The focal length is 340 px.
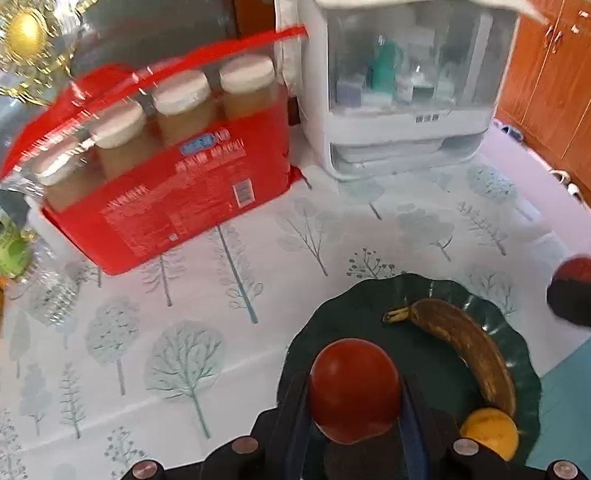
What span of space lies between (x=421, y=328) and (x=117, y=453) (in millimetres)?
339

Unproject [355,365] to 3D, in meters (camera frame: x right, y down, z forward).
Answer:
(0.019, 0.040, 0.100)

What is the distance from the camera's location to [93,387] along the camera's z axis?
30.9cm

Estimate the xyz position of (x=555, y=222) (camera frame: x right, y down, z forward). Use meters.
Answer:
(0.365, -0.042, 0.375)

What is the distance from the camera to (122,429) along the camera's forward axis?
277 mm

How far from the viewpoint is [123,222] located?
1.099 feet

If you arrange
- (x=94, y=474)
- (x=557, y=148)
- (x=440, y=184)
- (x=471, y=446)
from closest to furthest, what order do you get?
(x=471, y=446) < (x=94, y=474) < (x=440, y=184) < (x=557, y=148)

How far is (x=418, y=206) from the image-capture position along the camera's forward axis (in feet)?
1.350

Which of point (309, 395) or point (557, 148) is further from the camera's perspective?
point (557, 148)

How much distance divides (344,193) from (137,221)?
259 millimetres

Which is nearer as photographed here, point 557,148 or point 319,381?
point 319,381

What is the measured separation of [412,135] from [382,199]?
0.093 meters

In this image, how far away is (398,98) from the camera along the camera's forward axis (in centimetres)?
36.3

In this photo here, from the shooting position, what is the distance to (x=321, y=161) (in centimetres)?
44.1

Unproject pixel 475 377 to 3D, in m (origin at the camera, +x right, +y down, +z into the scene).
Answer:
(0.158, 0.119, 0.248)

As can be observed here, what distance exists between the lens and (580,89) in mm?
1134

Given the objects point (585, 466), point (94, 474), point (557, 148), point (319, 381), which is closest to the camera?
point (319, 381)

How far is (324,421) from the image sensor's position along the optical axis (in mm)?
98

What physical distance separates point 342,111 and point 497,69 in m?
0.214

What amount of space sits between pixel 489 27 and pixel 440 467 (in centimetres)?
43.5

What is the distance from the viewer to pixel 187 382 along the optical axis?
0.304 metres

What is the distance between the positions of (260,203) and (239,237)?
5.4cm

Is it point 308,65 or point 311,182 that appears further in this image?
point 311,182
